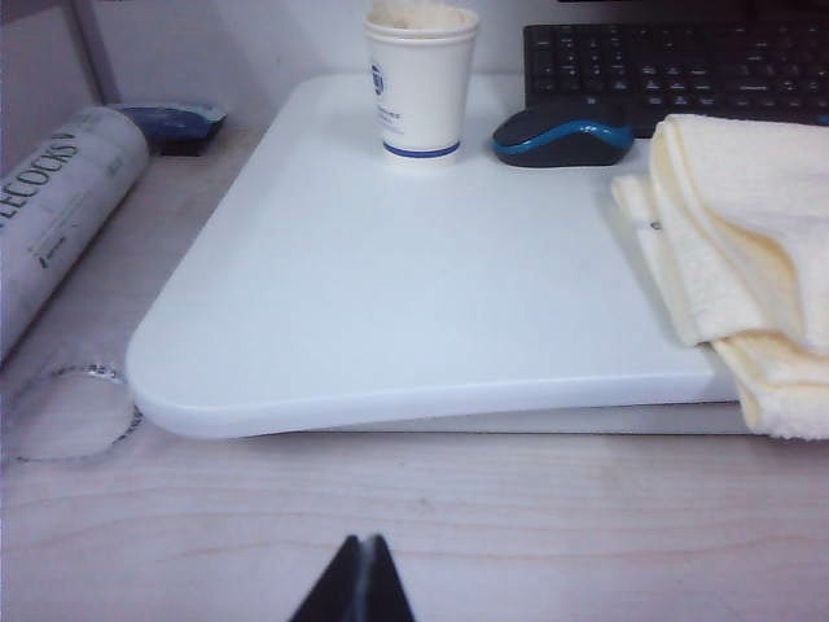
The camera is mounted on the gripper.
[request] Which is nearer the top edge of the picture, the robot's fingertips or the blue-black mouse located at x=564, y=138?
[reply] The blue-black mouse located at x=564, y=138.
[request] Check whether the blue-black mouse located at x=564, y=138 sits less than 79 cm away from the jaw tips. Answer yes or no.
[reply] Yes.
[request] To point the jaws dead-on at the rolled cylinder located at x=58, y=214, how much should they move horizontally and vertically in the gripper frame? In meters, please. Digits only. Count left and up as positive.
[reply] (0.227, -0.048)
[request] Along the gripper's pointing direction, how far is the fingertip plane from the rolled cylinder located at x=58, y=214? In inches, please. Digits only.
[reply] 11.5
